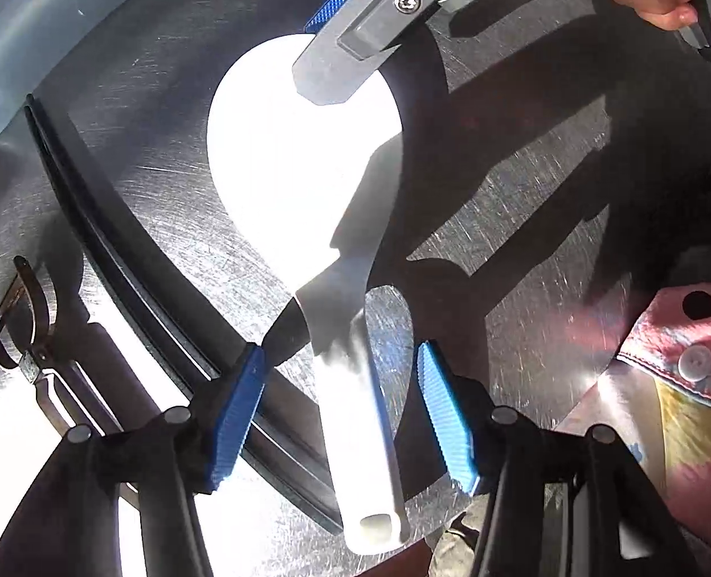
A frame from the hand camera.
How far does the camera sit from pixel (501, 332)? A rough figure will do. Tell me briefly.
16 centimeters.
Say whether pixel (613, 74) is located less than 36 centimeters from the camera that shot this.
Yep
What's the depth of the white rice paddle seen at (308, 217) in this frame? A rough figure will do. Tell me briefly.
Close to 13 centimeters.
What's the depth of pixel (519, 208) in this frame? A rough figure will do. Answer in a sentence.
Its depth is about 15 centimeters.
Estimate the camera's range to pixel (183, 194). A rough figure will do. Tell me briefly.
Roughly 15 centimeters.
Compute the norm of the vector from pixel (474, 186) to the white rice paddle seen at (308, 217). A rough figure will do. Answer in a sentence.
My estimate is 8 centimeters.
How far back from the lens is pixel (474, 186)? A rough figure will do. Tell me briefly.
15 centimeters, roughly.
